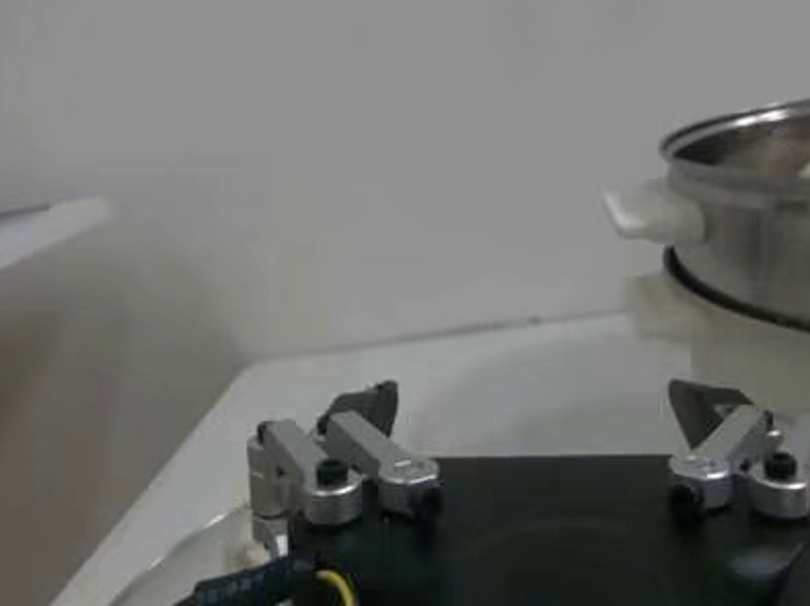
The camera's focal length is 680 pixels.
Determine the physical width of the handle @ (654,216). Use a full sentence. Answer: Width-wise, the handle @ (654,216) comes in at 53 mm.
